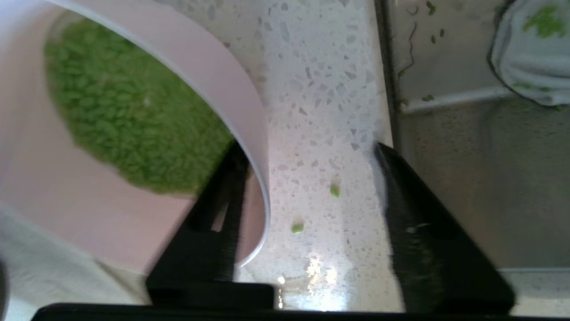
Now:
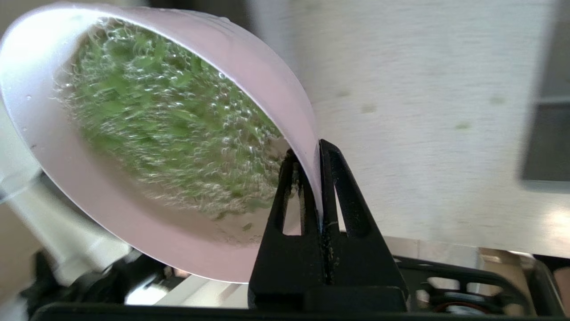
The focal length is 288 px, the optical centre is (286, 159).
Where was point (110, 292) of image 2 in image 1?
out of view
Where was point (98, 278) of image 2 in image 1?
out of view
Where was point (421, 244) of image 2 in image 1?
out of view
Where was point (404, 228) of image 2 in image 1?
out of view
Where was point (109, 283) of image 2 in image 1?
out of view
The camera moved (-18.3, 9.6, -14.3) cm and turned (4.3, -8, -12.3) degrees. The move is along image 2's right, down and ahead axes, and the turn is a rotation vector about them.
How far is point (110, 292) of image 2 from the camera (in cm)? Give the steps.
In image 1: out of view, so can't triangulate
Estimated depth ≈ 56.9 cm
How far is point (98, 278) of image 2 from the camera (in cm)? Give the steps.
In image 1: out of view, so can't triangulate
Estimated depth ≈ 56.4 cm
